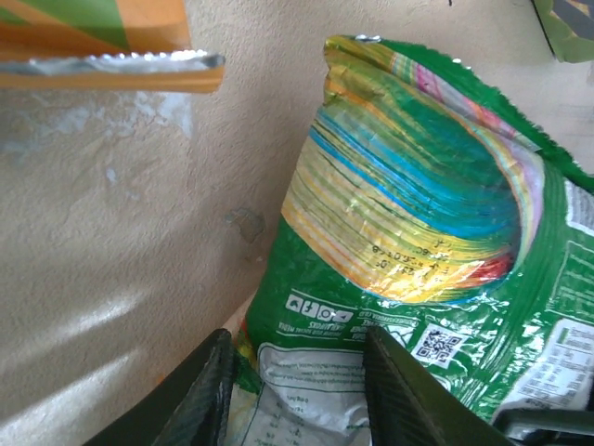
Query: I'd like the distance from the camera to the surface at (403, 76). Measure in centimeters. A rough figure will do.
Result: The camera is 8 centimeters from the surface at (403, 76).
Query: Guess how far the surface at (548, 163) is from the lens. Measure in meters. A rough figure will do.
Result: About 0.09 meters.
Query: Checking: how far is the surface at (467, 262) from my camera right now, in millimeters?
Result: It's 85 millimeters away.
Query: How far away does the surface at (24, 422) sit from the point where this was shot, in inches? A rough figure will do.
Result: The camera is 3 inches from the surface at (24, 422).
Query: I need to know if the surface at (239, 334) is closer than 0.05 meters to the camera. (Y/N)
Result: N
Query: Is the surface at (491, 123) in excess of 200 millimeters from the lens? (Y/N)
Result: N
